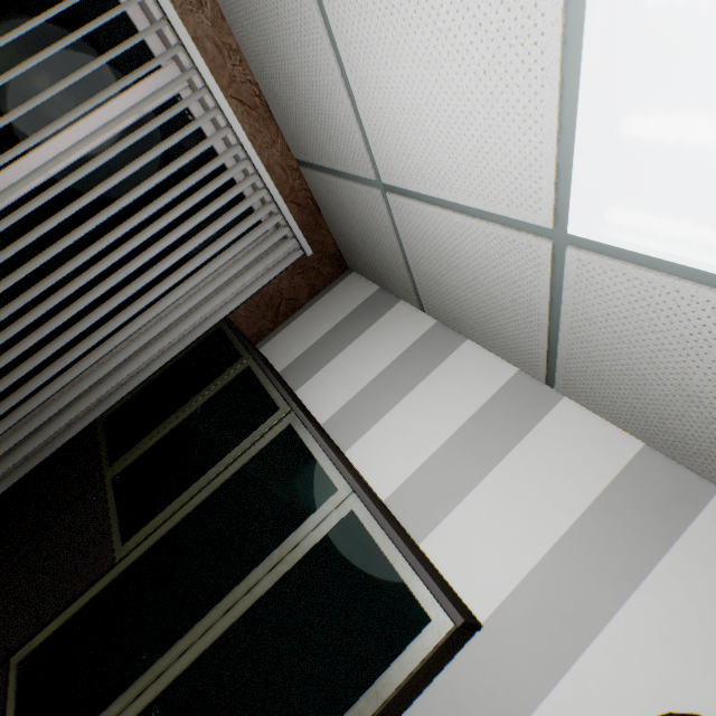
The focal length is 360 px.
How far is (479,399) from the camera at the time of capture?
2.06 m

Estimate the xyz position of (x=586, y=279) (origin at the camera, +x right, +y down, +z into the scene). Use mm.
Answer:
(796, -274, 1245)

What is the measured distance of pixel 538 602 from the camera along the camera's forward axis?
1.45 meters

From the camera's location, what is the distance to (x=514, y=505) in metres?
1.69

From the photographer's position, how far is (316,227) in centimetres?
289

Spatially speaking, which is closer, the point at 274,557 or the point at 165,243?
the point at 274,557

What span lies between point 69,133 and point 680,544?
11.3 ft

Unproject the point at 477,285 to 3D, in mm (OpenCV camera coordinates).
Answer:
(602, -365, 1809)

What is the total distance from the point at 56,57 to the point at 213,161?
811 millimetres

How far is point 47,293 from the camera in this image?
2.26m

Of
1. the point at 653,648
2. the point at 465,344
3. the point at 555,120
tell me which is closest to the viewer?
the point at 555,120

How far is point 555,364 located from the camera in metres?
1.77

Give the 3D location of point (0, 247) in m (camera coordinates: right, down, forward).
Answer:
(-2.04, -0.63, 2.04)

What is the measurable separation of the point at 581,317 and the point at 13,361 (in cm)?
326

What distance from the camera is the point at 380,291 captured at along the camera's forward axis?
2.93 metres

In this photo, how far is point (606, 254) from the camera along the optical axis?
3.72 ft

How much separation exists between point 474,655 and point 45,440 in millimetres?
2769

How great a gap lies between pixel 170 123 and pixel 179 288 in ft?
3.26

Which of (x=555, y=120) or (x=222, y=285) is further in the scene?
(x=222, y=285)

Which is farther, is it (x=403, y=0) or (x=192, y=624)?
(x=192, y=624)

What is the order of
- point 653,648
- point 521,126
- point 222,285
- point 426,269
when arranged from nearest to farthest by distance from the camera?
point 521,126
point 653,648
point 426,269
point 222,285

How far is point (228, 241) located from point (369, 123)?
1256mm

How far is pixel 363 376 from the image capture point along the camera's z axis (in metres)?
2.48
